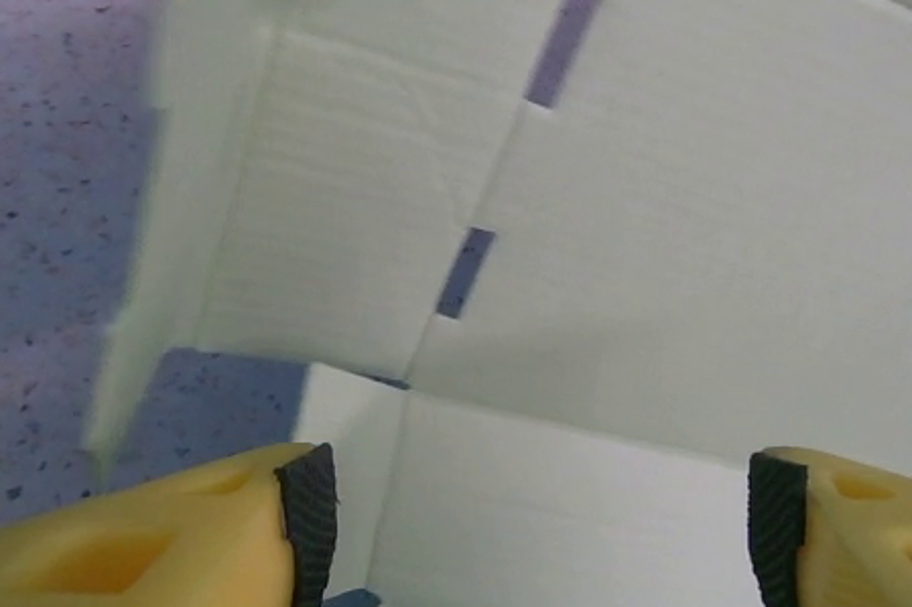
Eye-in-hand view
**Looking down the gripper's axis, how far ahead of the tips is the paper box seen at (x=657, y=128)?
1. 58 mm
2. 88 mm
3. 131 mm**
1. 58 mm

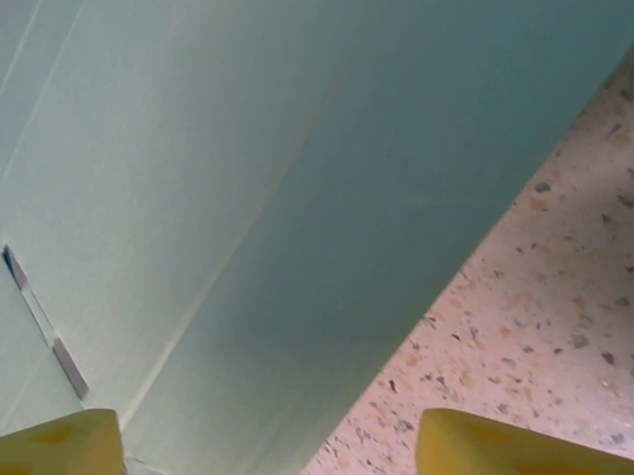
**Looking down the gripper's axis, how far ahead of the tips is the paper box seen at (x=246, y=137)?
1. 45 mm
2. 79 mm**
1. 45 mm

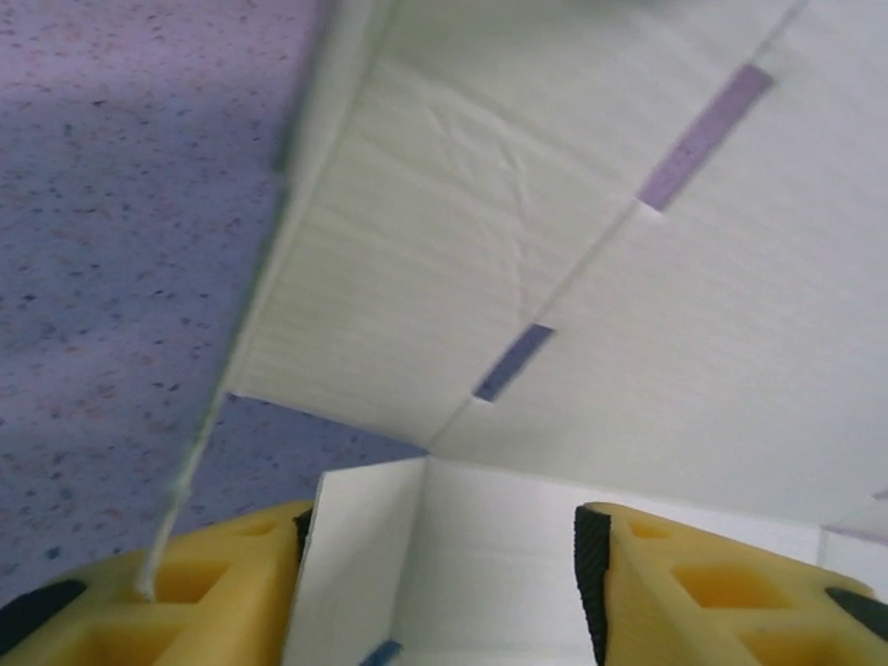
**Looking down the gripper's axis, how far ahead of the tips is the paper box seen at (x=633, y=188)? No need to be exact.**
6 mm

